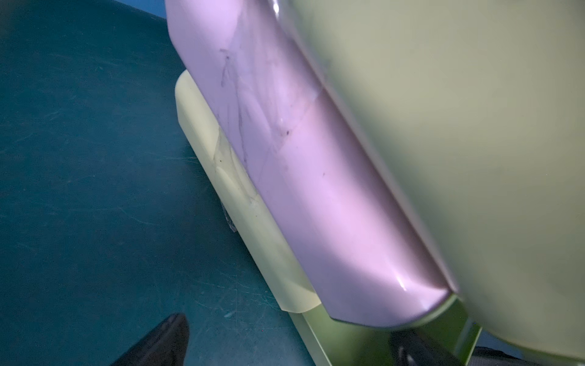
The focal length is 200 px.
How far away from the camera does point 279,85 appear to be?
0.233ft

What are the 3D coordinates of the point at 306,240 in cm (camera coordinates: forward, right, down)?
(8.6, 0.7, 1.9)

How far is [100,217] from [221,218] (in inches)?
3.66

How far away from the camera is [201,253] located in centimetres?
18.2

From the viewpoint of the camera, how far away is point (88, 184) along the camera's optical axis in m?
0.169

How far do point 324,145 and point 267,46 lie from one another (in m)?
0.037

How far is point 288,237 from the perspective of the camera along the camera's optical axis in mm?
96

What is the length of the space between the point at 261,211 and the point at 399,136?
0.103 m

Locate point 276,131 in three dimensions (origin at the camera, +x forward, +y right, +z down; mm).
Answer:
(77, -5, -21)

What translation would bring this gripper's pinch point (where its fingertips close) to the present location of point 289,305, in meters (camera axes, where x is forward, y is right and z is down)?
(0.050, 0.000, 0.024)

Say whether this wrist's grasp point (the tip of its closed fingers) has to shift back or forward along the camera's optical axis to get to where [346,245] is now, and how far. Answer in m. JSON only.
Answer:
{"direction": "back", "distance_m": 0.023}

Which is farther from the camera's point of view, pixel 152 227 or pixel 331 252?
pixel 152 227

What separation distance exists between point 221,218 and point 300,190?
0.141 m

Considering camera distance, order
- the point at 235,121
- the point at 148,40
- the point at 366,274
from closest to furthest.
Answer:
the point at 366,274, the point at 235,121, the point at 148,40

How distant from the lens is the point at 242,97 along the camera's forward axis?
8.4 centimetres

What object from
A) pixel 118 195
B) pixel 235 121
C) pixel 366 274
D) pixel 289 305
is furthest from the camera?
pixel 118 195

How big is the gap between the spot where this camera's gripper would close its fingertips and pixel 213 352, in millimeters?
111

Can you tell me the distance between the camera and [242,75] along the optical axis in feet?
0.264

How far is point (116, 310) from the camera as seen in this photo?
0.485ft

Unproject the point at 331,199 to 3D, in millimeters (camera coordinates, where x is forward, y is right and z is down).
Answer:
(72, 15, 2)

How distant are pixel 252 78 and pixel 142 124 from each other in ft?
0.604

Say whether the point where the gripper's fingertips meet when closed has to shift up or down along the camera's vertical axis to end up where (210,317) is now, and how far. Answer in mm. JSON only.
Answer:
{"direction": "down", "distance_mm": 45}

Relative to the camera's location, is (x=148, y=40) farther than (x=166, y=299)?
Yes

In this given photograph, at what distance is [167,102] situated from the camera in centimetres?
22.2

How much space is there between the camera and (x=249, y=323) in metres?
0.177

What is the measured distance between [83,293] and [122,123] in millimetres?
141

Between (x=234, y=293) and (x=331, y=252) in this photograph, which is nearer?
(x=331, y=252)
